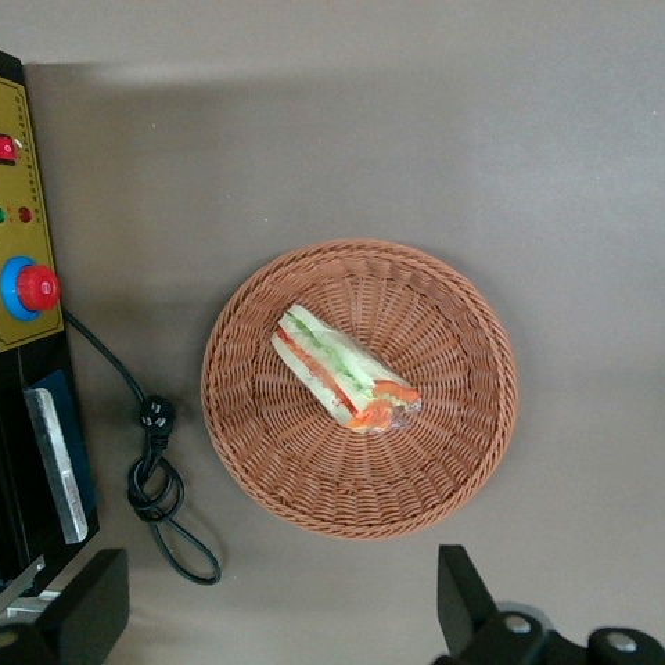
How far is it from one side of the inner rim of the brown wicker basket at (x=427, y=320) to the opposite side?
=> about 27.0 cm
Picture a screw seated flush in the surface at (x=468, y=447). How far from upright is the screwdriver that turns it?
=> about 64°
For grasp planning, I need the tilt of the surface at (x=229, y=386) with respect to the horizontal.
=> about 59°
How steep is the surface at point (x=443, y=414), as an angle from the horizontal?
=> about 3°
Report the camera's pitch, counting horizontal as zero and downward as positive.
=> about 77°
